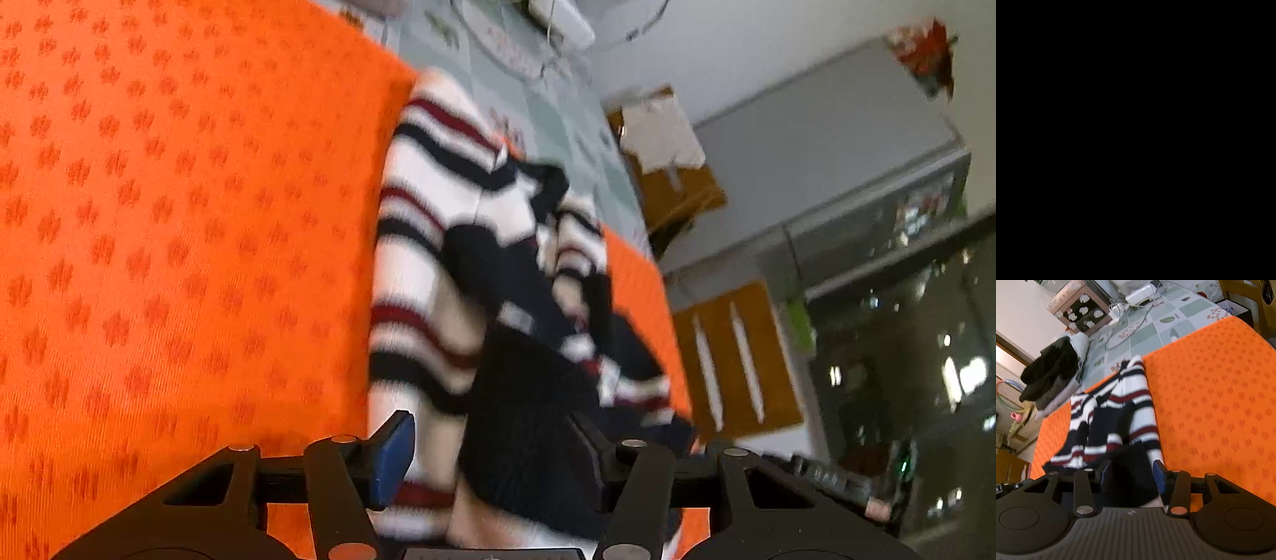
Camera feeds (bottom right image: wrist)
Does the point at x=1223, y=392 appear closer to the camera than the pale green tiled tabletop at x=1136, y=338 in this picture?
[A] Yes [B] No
[A] Yes

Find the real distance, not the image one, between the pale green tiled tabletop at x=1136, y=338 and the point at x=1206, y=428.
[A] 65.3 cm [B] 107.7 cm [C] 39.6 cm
[C] 39.6 cm

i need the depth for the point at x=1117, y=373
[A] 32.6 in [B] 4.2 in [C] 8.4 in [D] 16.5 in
[D] 16.5 in

